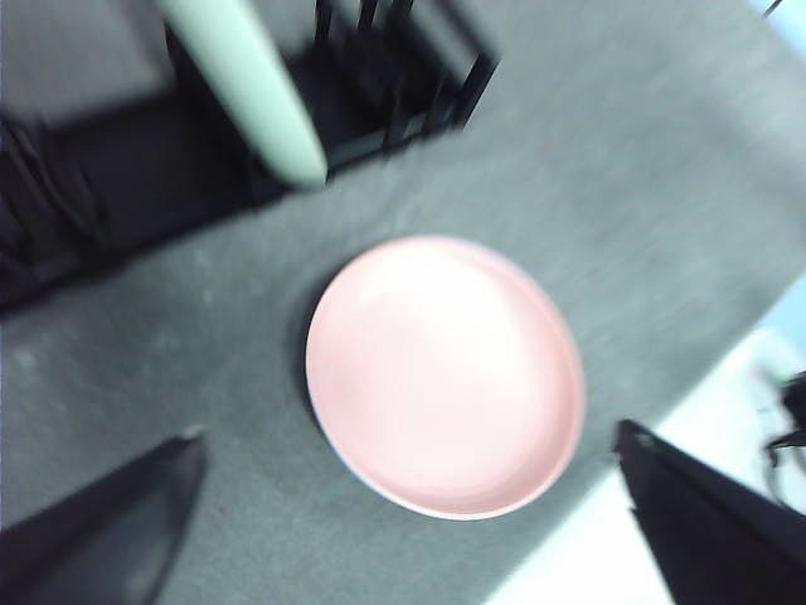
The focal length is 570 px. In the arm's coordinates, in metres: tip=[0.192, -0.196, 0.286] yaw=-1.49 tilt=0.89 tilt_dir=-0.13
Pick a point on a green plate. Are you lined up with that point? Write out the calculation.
Green plate: pixel (251, 82)
Where the gripper would land, going straight down: (305, 558)
Error right in the picture ≈ -0.059 m
Error up in the picture ≈ 0.201 m
Picture right, in the arm's axes = (cos(yaw), sin(yaw)) = (cos(-1.49), sin(-1.49)) = (0.081, -0.997)
Picture up, in the arm's axes = (-sin(yaw), cos(yaw)) = (0.997, 0.081)
Move = error right × picture right + error up × picture up = -0.059 × (0.081, -0.997) + 0.201 × (0.997, 0.081) = (0.196, 0.075) m
Target = tip + move = (0.192, -0.196) + (0.196, 0.075) = (0.388, -0.121) m
Length of the move = √(0.196² + 0.075²) = 0.210 m
Lined up (within 0.02 m)? 0.210 ≥ 0.02, so no
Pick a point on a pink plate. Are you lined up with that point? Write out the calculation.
Pink plate: pixel (443, 373)
Where the gripper would land, going straight down: (305, 558)
Error right in the picture ≈ 0.089 m
Error up in the picture ≈ 0.125 m
Picture right, in the arm's axes = (cos(yaw), sin(yaw)) = (cos(-1.49), sin(-1.49)) = (0.081, -0.997)
Picture up, in the arm's axes = (-sin(yaw), cos(yaw)) = (0.997, 0.081)
Move = error right × picture right + error up × picture up = 0.089 × (0.081, -0.997) + 0.125 × (0.997, 0.081) = (0.132, -0.079) m
Target = tip + move = (0.192, -0.196) + (0.132, -0.079) = (0.324, -0.275) m
Length of the move = √(0.132² + (-0.079)²) = 0.154 m
Lined up (within 0.02 m)? 0.154 ≥ 0.02, so no
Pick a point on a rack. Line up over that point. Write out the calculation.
Rack: pixel (127, 175)
Where the gripper would land, going straight down: (305, 558)
Error right in the picture ≈ -0.150 m
Error up in the picture ≈ 0.249 m
Picture right, in the arm's axes = (cos(yaw), sin(yaw)) = (cos(-1.49), sin(-1.49)) = (0.081, -0.997)
Picture up, in the arm's axes = (-sin(yaw), cos(yaw)) = (0.997, 0.081)
Move = error right × picture right + error up × picture up = -0.150 × (0.081, -0.997) + 0.249 × (0.997, 0.081) = (0.236, 0.170) m
Target = tip + move = (0.192, -0.196) + (0.236, 0.170) = (0.428, -0.026) m
Length of the move = √(0.236² + 0.170²) = 0.291 m
Already lined up (within 0.02 m)? 0.291 ≥ 0.02, so no
